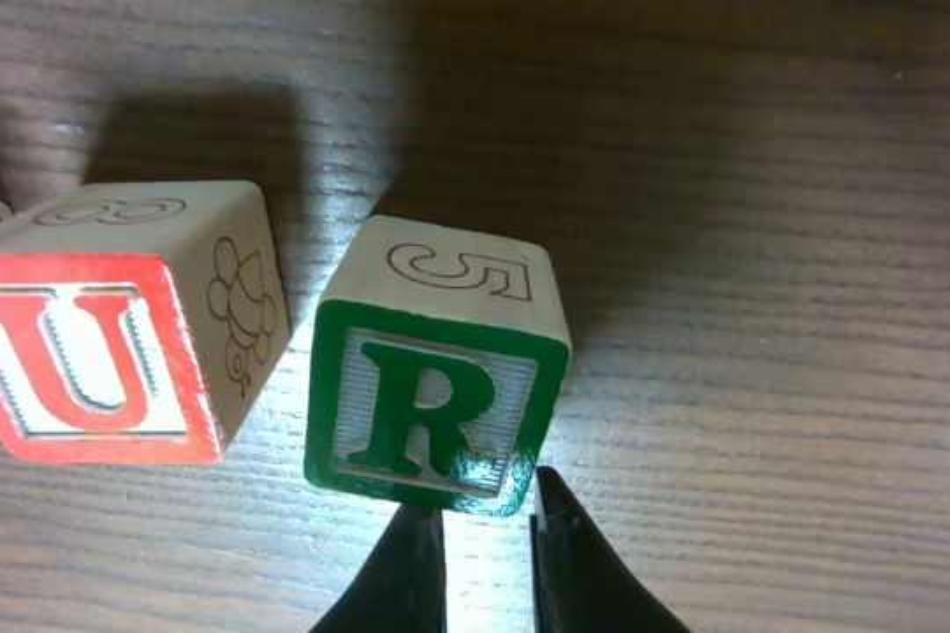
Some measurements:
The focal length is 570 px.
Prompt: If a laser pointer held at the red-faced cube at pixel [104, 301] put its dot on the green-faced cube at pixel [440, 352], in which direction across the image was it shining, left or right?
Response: Right.

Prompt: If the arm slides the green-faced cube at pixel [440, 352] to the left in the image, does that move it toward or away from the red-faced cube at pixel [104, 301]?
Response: Toward.

